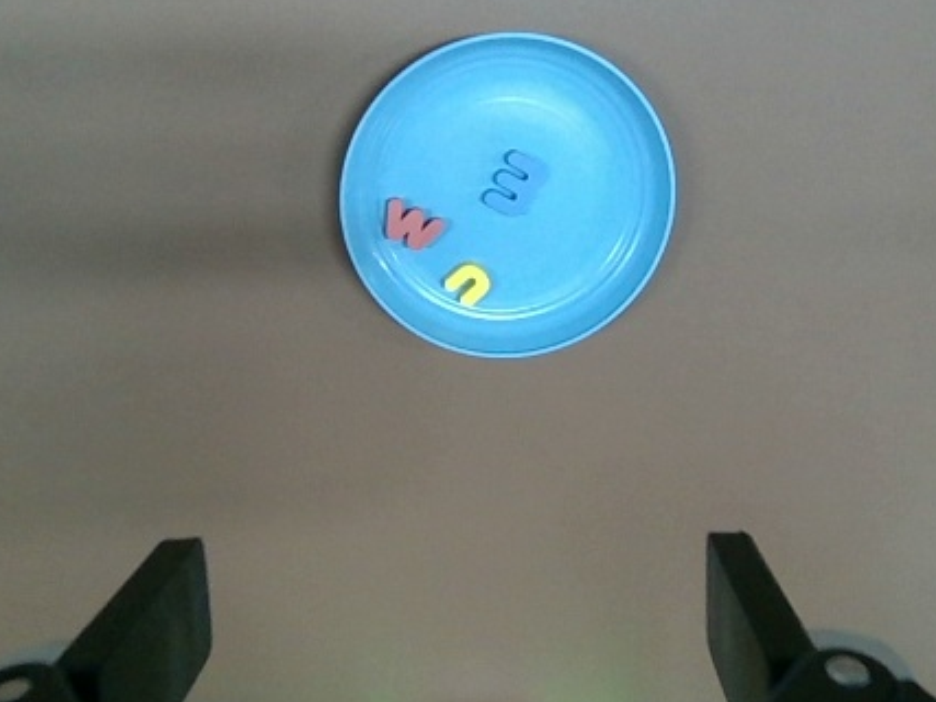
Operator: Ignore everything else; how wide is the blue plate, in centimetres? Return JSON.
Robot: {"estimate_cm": 19.7}
